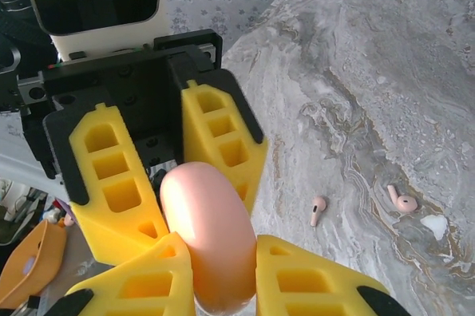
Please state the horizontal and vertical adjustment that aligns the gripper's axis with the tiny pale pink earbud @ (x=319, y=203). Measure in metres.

0.110m right and 0.143m down.

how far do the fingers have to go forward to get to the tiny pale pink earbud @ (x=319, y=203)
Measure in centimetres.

Roughly 21.0cm.

